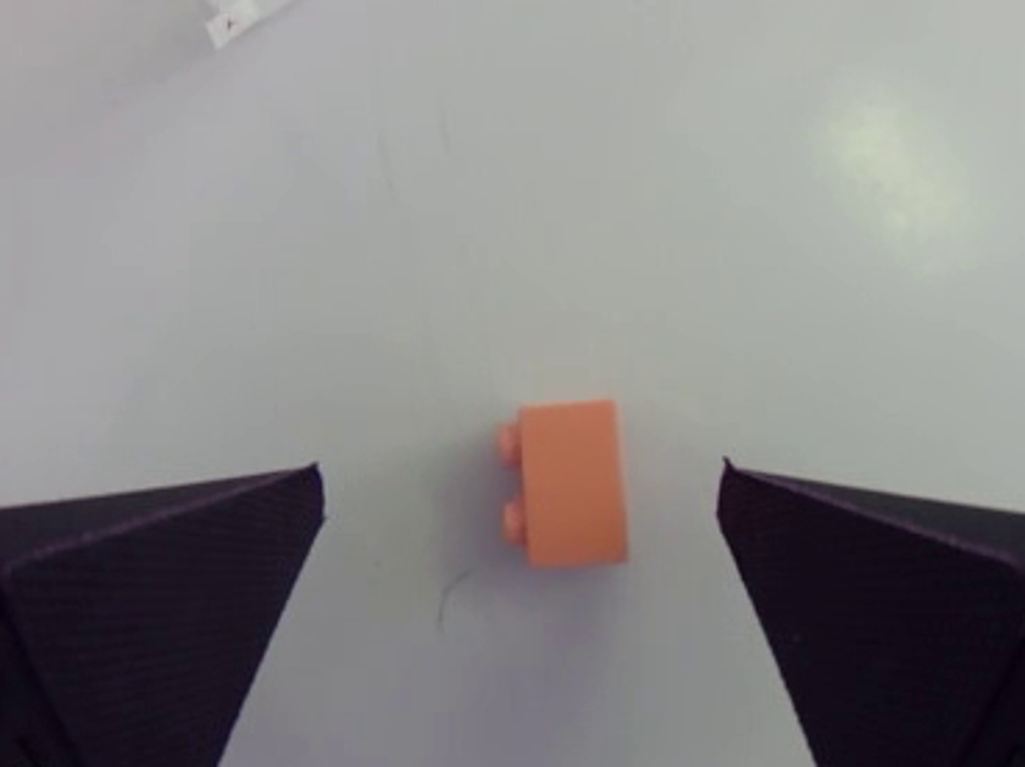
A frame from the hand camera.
Q: How wide do my fingers need to spread to hold the orange duplo brick, in meters?
A: 0.021 m
Q: From the image, estimate how long the orange duplo brick really is. Measure in meters.
A: 0.032 m
